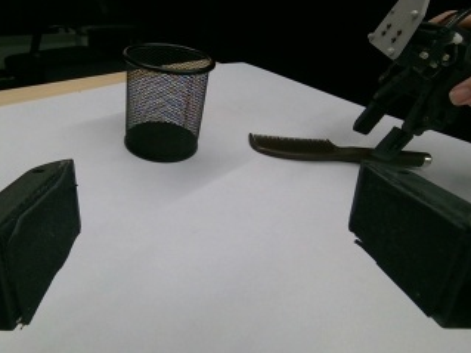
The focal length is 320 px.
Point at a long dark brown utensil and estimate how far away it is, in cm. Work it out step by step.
Pixel: (300, 149)
Endpoints: (251, 144), (432, 159)
Size in pixels = sqrt((432 - 251)^2 + (159 - 144)^2) = 182 px
Real size ≈ 23.2 cm
Depth = focal length * real size / size in pixels = 320 * 23.2 / 182 = 40.8 cm
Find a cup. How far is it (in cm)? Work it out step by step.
Pixel: (167, 142)
Endpoints: (169, 45), (169, 161)
Size in pixels = 161 - 45 = 116 px
Real size ≈ 12.8 cm
Depth = focal length * real size / size in pixels = 320 * 12.8 / 116 = 35.3 cm
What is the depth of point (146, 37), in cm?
128.5
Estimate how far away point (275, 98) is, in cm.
54.8
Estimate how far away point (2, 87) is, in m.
1.841
